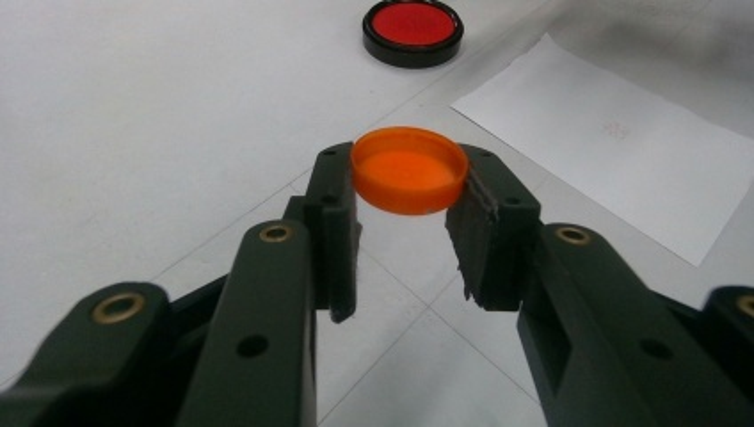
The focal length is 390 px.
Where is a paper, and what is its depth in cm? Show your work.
Pixel: (658, 164)
Endpoints: (511, 65), (733, 209)
Size in the image = sqrt((733 - 511)^2 + (209 - 65)^2) = 265 px
Physical size: about 14.7 cm
Depth = focal length * physical size / size in the image = 390 * 14.7 / 265 = 21.6 cm
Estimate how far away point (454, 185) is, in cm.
10.0
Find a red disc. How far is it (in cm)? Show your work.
Pixel: (415, 24)
Endpoints: (372, 24), (454, 24)
Size in the image = 454 - 372 = 82 px
Physical size: about 5.6 cm
Depth = focal length * physical size / size in the image = 390 * 5.6 / 82 = 26.6 cm
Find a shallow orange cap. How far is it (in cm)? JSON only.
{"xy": [409, 164], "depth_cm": 11.2}
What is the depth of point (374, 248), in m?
0.176
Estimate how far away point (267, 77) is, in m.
0.245
